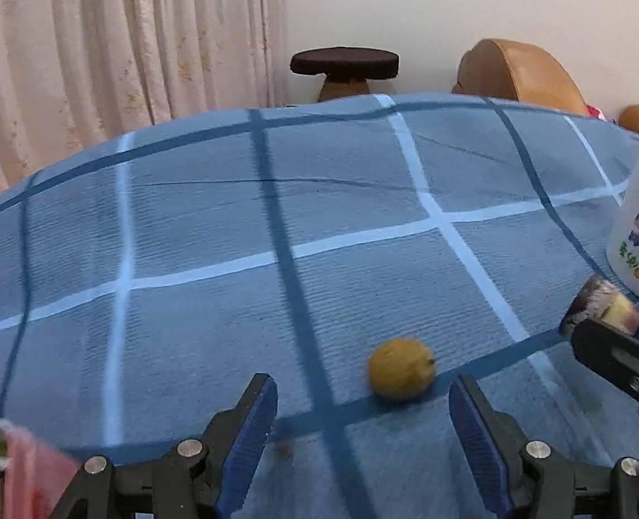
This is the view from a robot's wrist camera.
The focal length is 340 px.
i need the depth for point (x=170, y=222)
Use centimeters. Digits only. 21.6
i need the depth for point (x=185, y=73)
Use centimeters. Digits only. 131.6
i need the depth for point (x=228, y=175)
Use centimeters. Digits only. 22.8
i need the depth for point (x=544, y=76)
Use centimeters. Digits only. 90.3
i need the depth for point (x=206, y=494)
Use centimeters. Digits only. 6.1
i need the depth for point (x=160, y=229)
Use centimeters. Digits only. 21.5
